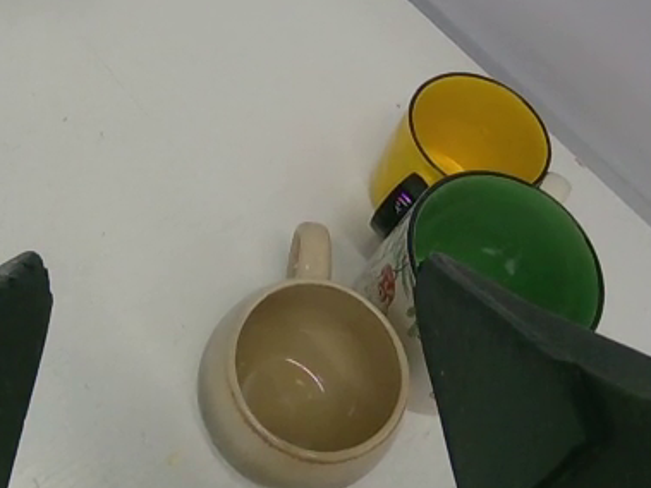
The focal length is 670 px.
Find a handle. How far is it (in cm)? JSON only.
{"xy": [311, 244], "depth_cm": 35.3}
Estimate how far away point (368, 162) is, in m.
0.477
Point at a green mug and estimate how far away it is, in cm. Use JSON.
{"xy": [495, 222], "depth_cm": 37.3}
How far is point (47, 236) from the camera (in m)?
0.412
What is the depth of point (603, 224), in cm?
48.2
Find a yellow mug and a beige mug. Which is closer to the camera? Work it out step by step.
Yellow mug: pixel (464, 124), depth ≈ 44.0 cm
Beige mug: pixel (303, 368), depth ≈ 37.9 cm
Compare the depths: 37.9 < 44.0
Closer to the camera: beige mug
